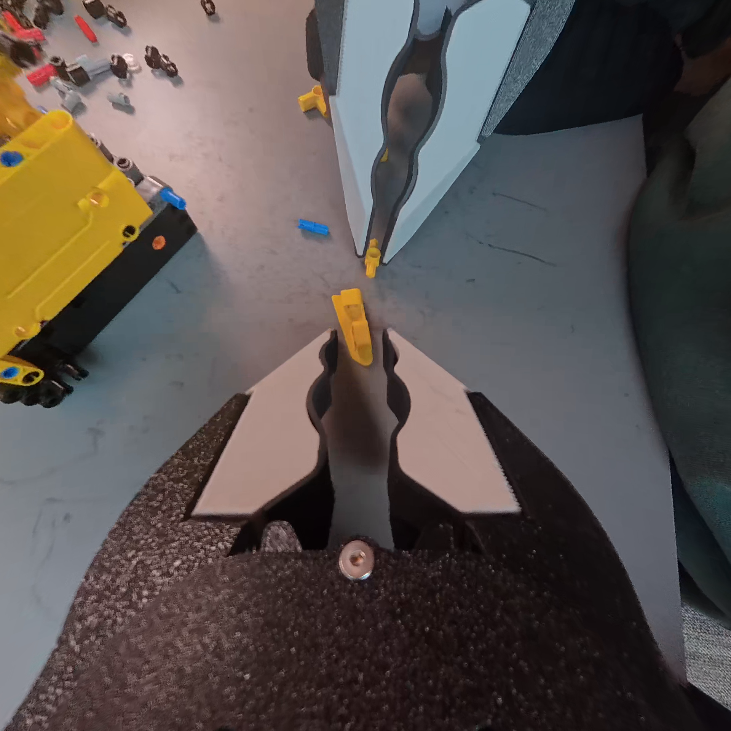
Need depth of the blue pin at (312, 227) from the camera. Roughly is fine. 6in
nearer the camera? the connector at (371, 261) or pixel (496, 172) The connector at (371, 261)
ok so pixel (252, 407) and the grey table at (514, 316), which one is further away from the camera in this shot The grey table at (514, 316)
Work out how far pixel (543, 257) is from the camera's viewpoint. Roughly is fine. 7in
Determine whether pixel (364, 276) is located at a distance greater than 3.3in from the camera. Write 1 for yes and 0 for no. 1
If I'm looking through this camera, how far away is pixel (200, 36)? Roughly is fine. 7in
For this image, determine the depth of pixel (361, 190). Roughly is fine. 5in
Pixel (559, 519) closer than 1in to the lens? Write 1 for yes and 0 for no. 0
